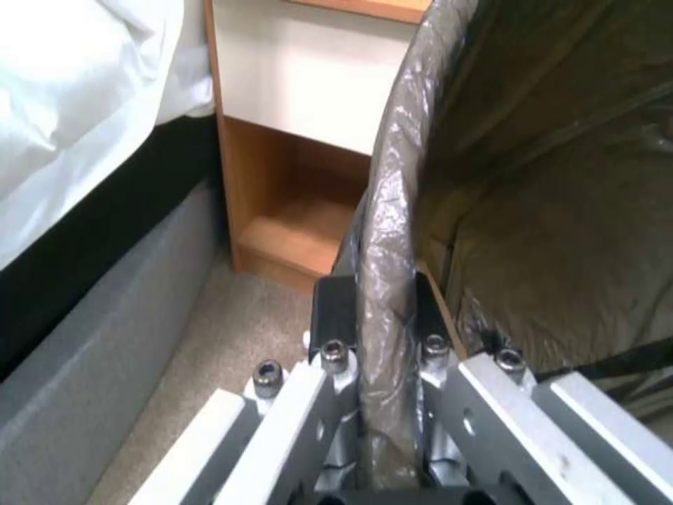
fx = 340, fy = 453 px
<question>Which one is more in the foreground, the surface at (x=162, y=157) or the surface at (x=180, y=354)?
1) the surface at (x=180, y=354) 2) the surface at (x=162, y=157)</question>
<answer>2</answer>
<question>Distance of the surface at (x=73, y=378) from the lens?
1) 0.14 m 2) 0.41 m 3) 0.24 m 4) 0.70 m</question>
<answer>2</answer>
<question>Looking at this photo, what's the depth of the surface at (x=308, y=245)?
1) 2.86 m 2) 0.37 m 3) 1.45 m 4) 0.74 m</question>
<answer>4</answer>
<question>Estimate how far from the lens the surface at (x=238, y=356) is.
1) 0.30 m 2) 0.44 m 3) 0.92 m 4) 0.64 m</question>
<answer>4</answer>
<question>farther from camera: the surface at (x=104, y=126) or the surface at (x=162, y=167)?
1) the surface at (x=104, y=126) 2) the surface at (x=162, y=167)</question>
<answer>2</answer>
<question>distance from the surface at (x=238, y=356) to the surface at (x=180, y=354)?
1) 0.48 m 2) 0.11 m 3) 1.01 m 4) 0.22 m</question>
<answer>2</answer>
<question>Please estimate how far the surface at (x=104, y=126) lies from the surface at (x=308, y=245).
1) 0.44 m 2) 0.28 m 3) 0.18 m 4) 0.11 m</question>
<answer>1</answer>
